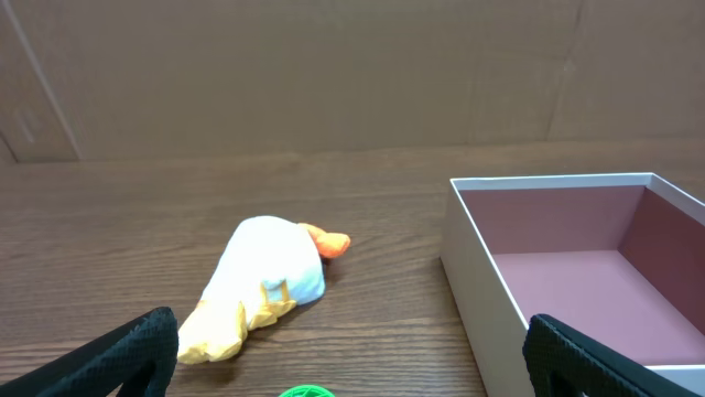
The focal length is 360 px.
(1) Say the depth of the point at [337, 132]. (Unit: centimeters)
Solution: It's roughly 59.9cm from the lens.
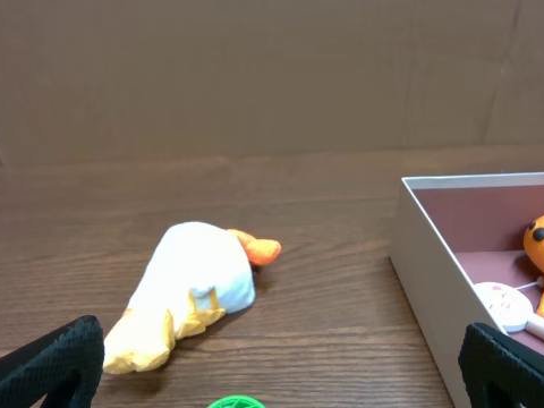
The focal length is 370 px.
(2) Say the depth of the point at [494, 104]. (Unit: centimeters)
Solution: It's roughly 58.4cm from the lens.
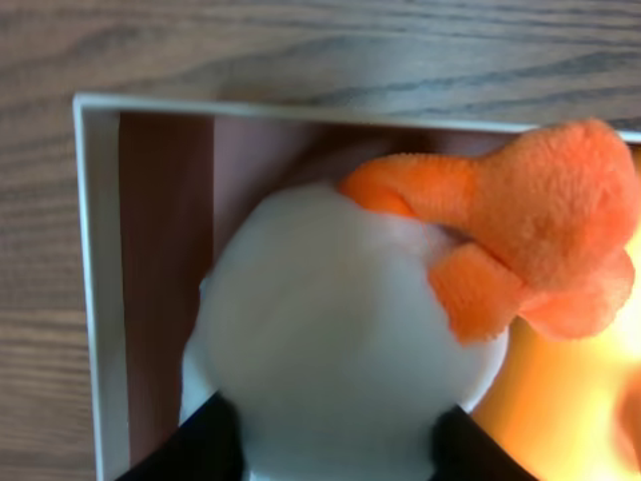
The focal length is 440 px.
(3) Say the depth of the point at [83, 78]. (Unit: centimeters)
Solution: It's roughly 16.9cm from the lens.
